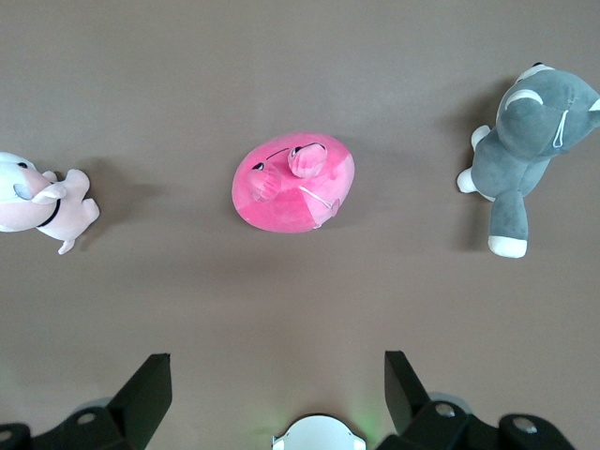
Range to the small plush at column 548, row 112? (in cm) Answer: About 44.7 cm.
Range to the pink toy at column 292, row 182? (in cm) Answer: About 47.9 cm.
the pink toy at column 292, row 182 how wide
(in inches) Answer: About 6.8 in.
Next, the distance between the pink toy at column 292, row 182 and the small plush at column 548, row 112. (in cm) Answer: About 33.2 cm.
